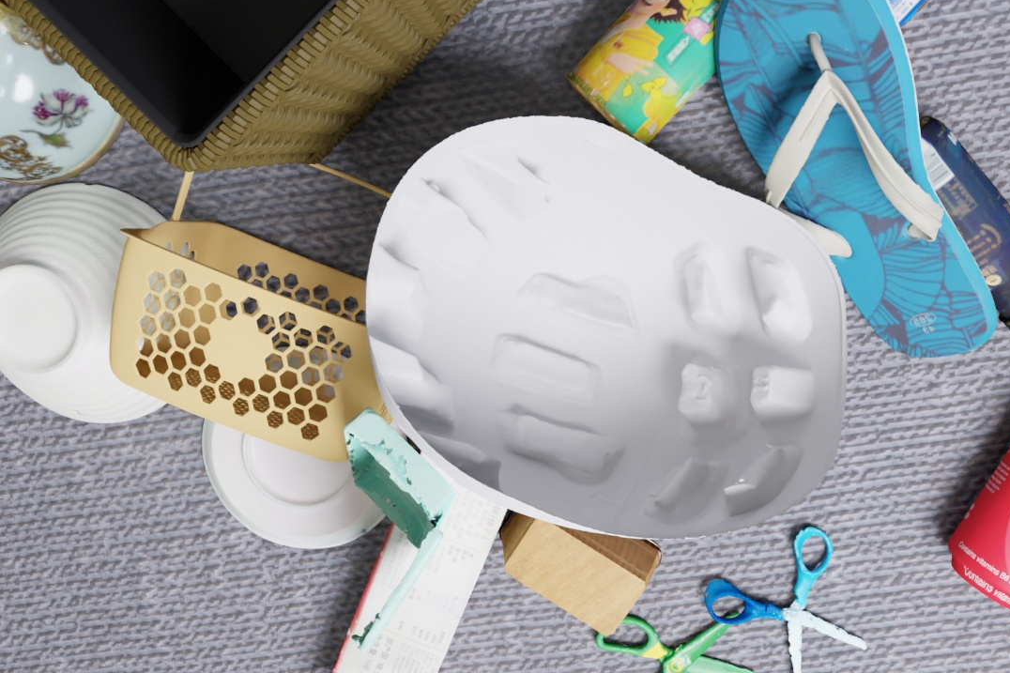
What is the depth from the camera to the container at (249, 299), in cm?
55.6
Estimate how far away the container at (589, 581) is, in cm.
61.4
